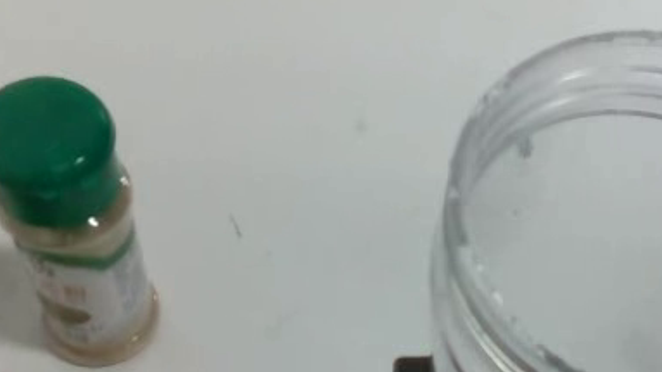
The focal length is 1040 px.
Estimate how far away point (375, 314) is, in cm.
37.8
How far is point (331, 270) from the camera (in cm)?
38.7
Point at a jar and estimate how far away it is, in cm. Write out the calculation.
Location: (45, 134)
Edges: (14, 239), (130, 200)
Span in pixels = sqrt((130 - 14)^2 + (239 - 200)^2) = 122 px
Actual span ≈ 3.4 cm
Depth = focal length * actual span / span in pixels = 1040 * 3.4 / 122 = 29.0 cm
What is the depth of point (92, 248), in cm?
30.5
